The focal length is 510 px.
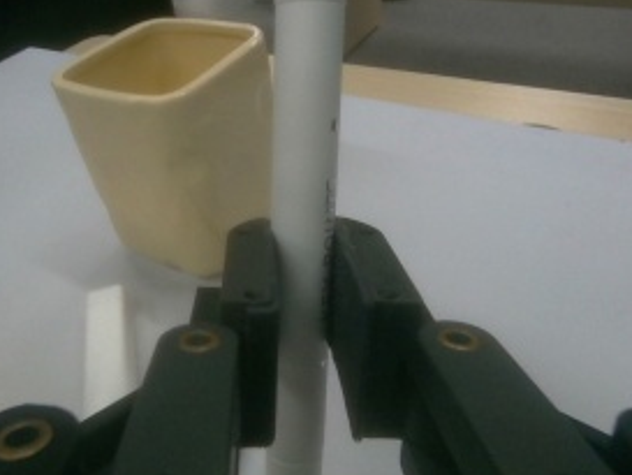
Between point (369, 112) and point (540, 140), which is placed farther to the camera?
point (369, 112)

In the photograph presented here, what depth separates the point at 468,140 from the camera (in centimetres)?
36.2

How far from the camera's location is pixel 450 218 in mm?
301

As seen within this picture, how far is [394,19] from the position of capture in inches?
92.62

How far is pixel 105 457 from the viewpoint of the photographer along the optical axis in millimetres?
61

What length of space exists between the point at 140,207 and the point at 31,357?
0.094 meters

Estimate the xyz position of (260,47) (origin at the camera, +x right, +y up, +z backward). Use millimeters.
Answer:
(-26, 88, -231)

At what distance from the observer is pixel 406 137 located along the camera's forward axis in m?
0.367

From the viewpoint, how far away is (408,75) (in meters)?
0.488

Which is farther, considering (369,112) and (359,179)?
(369,112)

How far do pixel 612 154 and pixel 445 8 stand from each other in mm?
2339

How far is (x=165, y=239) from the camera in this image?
0.258 meters

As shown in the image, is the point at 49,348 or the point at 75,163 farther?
the point at 75,163

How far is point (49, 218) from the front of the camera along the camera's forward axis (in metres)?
0.319

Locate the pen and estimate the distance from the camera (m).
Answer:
[306,89], 0.086 m

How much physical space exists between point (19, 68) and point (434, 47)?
1.884 metres

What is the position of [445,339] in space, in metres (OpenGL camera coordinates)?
(0.018, -0.014, -0.074)

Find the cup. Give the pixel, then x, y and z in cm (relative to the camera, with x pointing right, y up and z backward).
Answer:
[165,133], at (-6.3, 4.3, -20.2)

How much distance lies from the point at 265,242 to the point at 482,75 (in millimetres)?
2005
